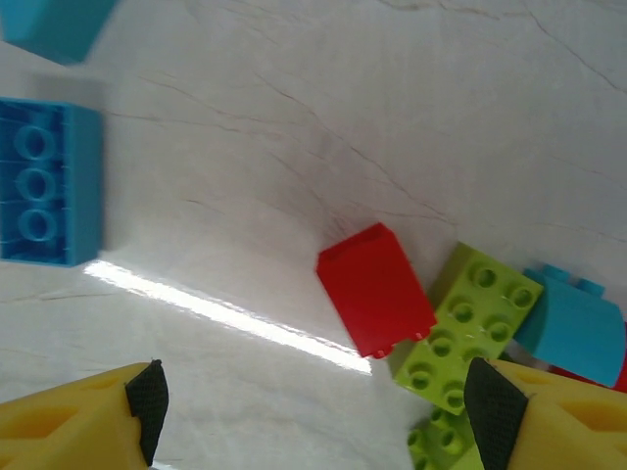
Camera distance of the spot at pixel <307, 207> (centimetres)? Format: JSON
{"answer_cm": 16.6}

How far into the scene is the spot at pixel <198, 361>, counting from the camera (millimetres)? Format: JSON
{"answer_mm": 181}

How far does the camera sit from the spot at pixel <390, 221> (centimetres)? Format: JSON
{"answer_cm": 16.5}

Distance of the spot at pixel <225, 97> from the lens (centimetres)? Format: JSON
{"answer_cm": 16.1}

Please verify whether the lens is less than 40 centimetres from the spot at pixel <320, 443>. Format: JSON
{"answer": true}

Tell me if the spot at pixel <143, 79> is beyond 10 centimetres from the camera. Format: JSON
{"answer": true}

